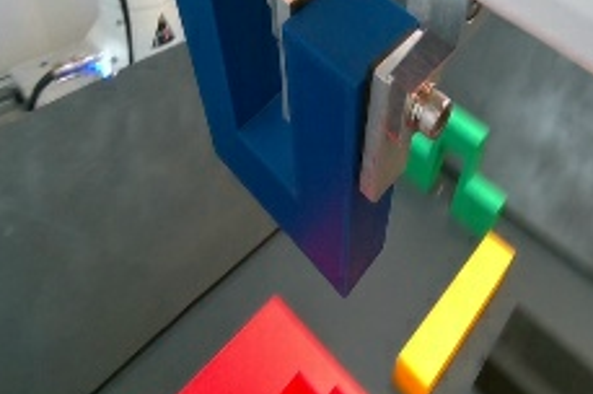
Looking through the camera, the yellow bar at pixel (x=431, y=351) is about 417 millimeters away.
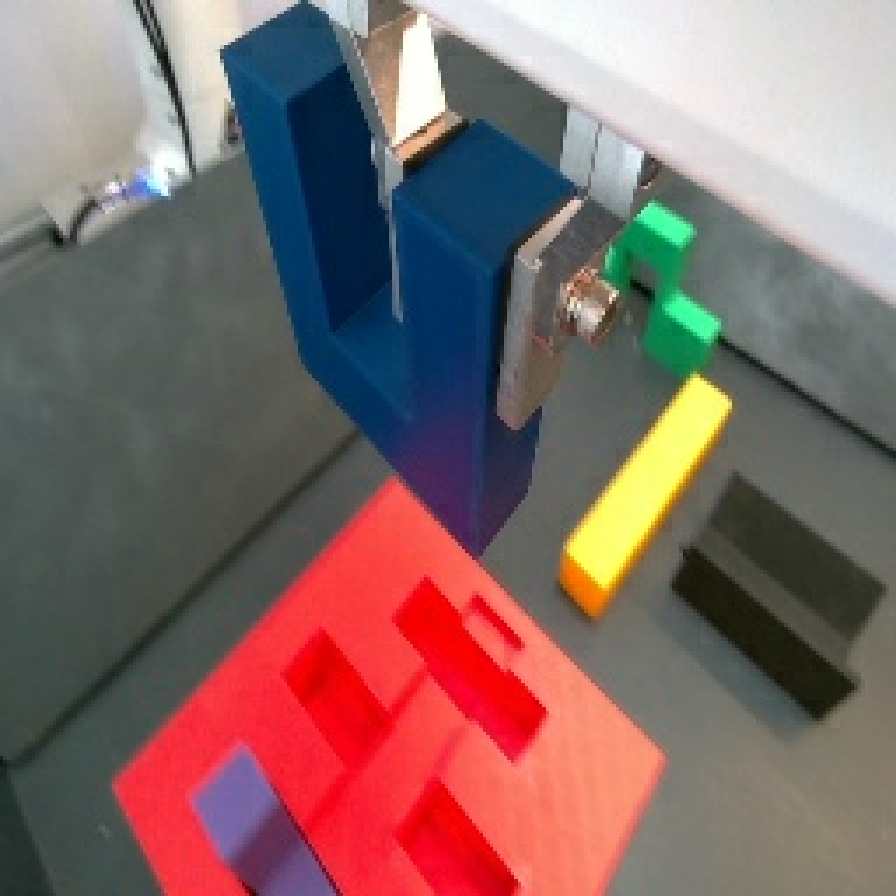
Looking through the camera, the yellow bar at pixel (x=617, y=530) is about 418 millimeters away.
